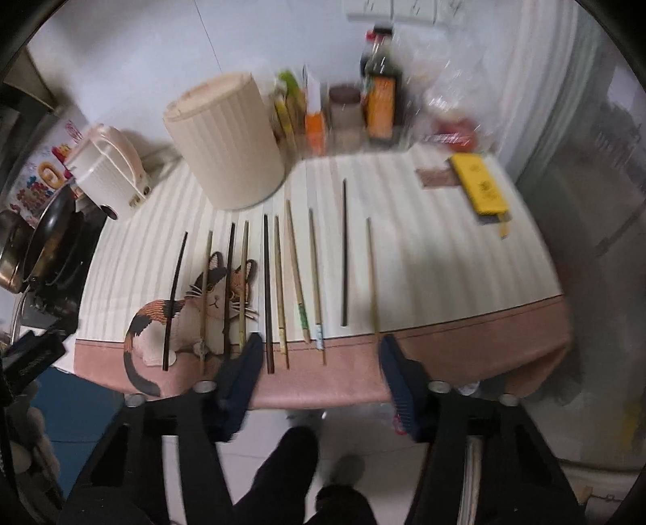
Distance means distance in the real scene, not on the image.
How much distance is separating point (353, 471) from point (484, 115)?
128.0 centimetres

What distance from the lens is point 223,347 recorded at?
32.1 cm

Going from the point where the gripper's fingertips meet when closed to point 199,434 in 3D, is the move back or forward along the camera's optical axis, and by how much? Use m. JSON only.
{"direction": "back", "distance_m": 0.068}

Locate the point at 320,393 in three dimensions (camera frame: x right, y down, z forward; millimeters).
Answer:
(-4, 145, 289)

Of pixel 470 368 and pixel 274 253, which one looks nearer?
pixel 470 368

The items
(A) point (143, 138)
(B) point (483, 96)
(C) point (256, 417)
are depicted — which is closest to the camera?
(B) point (483, 96)

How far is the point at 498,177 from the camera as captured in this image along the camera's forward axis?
1.321ft

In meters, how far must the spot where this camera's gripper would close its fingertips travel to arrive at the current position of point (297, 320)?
0.206

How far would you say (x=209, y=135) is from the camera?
29.1 cm

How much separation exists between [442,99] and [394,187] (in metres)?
0.205

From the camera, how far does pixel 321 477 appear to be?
839 mm

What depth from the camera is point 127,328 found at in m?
0.346

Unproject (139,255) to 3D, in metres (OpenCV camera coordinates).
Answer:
(-0.381, -0.044, 0.409)

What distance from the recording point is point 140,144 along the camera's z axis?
1.578ft

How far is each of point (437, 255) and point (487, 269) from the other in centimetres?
8.9

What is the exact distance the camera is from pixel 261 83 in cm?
36.5

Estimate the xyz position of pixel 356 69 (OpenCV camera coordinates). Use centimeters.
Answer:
(7.1, -45.6, 40.4)

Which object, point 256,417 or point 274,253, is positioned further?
point 256,417

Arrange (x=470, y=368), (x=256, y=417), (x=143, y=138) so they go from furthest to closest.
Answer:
(x=256, y=417) → (x=143, y=138) → (x=470, y=368)

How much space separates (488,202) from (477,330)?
9.01 inches

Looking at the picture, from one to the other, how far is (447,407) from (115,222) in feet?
2.388

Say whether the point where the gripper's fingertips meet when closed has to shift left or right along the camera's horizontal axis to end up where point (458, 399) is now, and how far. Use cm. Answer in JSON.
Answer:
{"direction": "right", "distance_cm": 4.5}

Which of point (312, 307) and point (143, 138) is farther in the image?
point (143, 138)

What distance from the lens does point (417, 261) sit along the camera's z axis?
0.346 m

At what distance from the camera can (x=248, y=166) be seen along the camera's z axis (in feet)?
1.212

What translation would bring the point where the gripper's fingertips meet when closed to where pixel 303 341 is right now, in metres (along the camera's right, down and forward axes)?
(-0.029, 0.048, 0.188)

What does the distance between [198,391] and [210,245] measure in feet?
1.175
